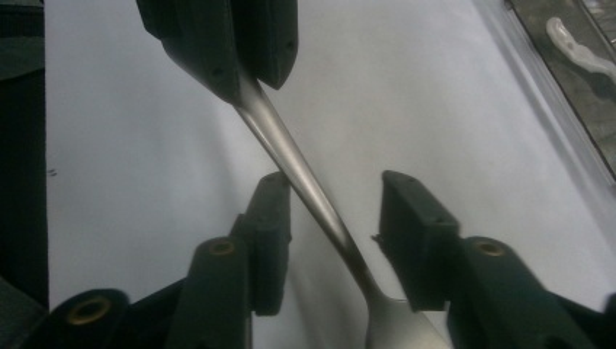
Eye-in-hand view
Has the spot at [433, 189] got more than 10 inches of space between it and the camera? No.
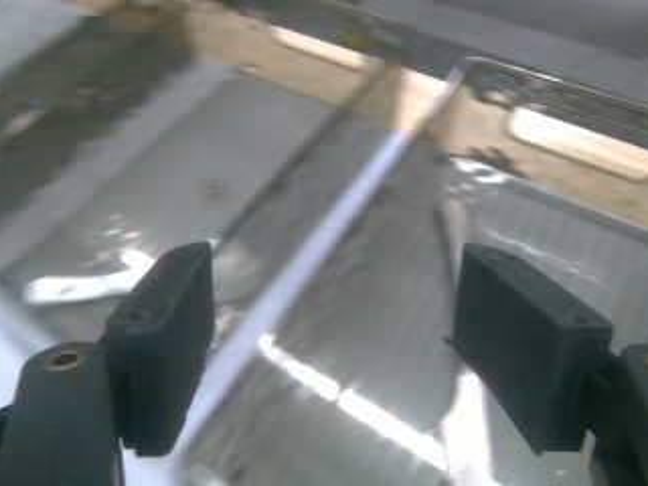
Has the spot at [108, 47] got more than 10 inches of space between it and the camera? Yes.
